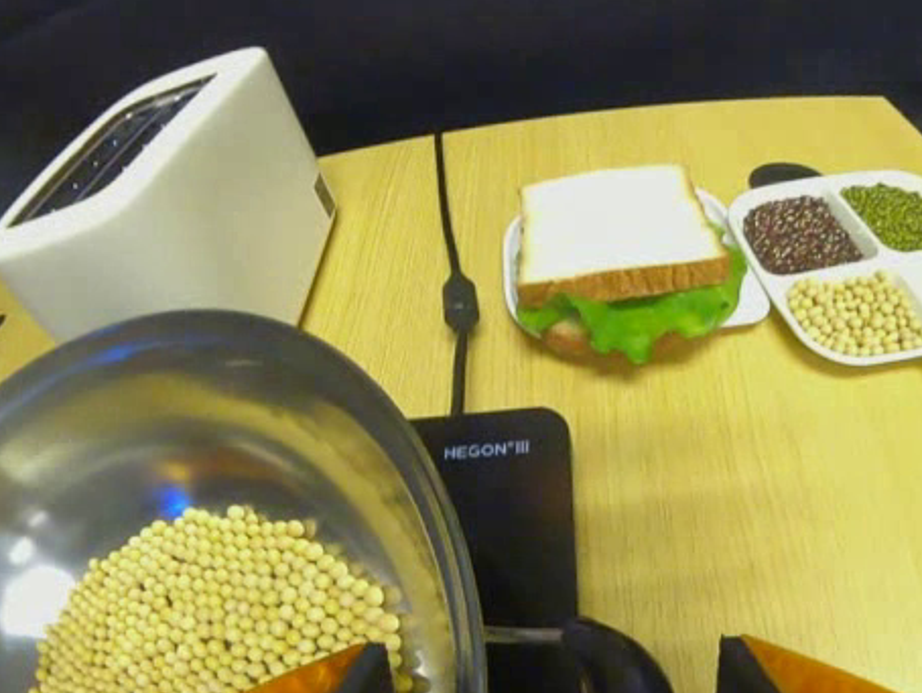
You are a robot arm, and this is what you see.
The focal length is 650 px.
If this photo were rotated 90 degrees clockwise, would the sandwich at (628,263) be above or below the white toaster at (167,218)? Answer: below
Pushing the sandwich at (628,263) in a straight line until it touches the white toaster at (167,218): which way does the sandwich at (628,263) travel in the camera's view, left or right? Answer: left
